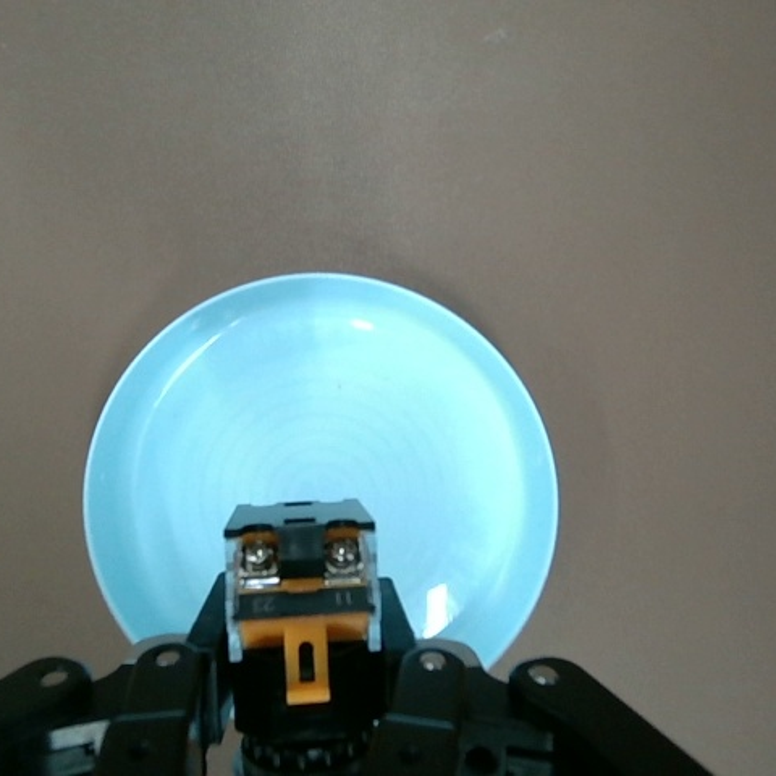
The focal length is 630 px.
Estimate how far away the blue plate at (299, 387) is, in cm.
24.7
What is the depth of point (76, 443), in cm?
26.2
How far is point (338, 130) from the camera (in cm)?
24.9
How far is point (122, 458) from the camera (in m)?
0.25
